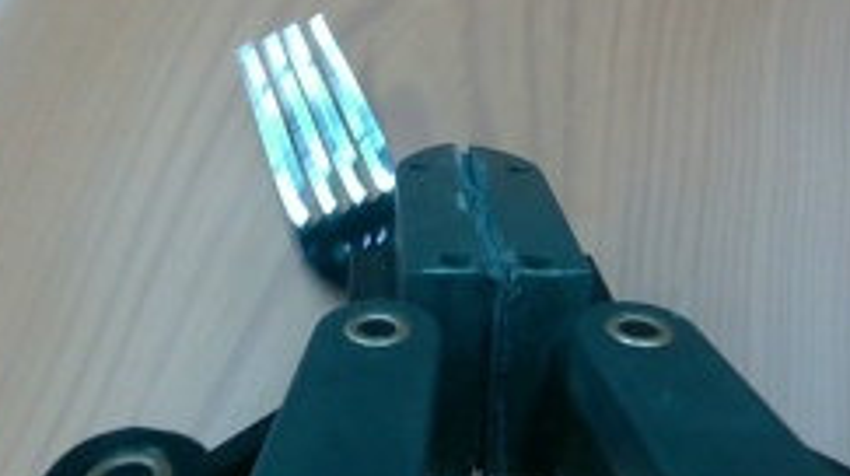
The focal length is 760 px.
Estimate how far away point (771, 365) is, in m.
0.126
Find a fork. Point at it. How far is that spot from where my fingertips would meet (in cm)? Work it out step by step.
Where the fingertips would meet: pixel (478, 285), depth: about 11.2 cm
Fork: pixel (323, 141), depth: about 15.6 cm
Ahead = object depth - fingertip depth = 15.6 - 11.2 = 4.4 cm
Right of the fingertips: about -2.8 cm
Down from the fingertips: about -2.7 cm
Total distance = sqrt(ahead^2 + right^2 + down^2) = sqrt(4.4^2 + (-2.8)^2 + (-2.7)^2) = 5.9 cm
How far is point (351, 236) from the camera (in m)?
0.145
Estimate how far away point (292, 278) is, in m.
0.153
